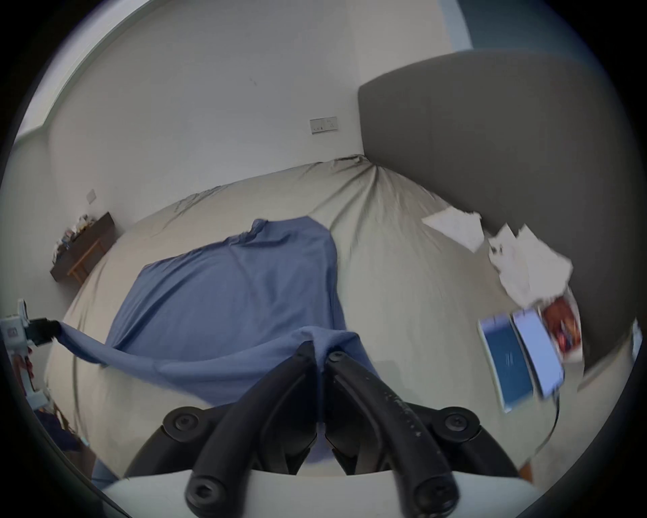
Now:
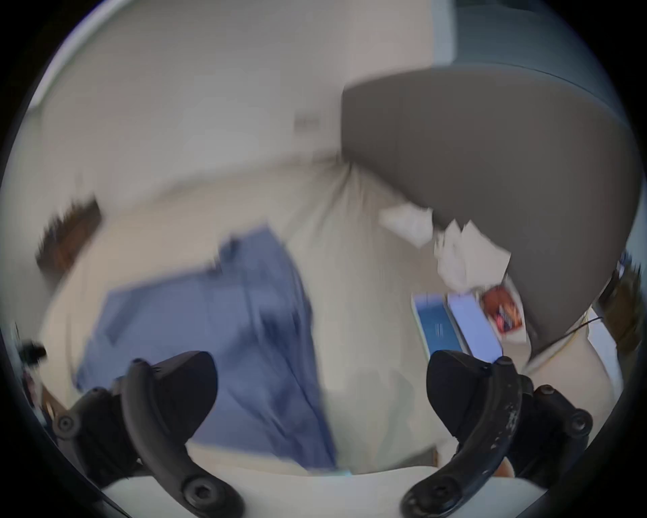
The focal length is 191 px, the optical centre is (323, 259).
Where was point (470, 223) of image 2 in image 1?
[525, 227]
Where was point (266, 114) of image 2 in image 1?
[280, 120]
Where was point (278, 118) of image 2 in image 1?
[293, 123]
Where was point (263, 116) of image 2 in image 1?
[277, 123]
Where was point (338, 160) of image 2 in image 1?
[362, 164]
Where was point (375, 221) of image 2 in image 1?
[419, 224]
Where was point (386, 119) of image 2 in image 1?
[414, 114]
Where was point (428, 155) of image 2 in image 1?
[470, 150]
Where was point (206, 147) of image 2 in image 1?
[219, 159]
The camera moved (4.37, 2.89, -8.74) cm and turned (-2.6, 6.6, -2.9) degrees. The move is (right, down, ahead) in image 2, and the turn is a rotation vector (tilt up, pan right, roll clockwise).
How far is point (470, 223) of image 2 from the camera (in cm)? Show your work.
In image 1: (525, 227)
Lens distortion: too large to triangulate
Depth by eye ≈ 38.5 cm
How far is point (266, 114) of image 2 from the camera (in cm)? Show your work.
In image 1: (280, 120)
Lens distortion: too large to triangulate
Depth by eye ≈ 99.0 cm
